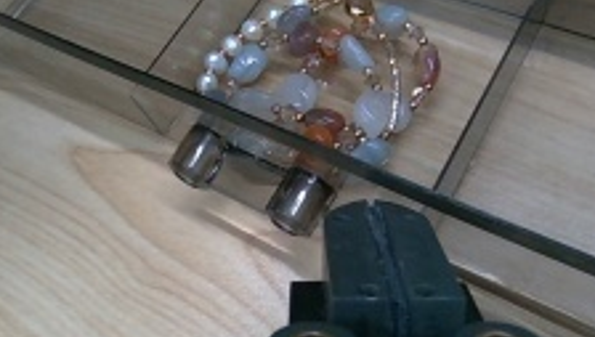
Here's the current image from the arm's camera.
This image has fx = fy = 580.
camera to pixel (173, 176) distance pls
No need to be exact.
about 6 in
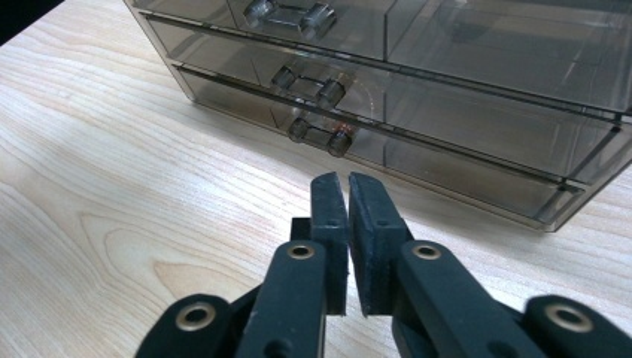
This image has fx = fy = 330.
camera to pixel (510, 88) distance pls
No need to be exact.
about 4 in
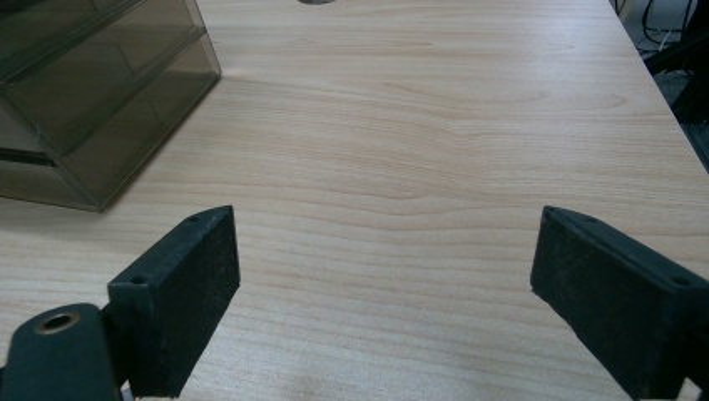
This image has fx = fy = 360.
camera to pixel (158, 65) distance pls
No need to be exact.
about 8 in
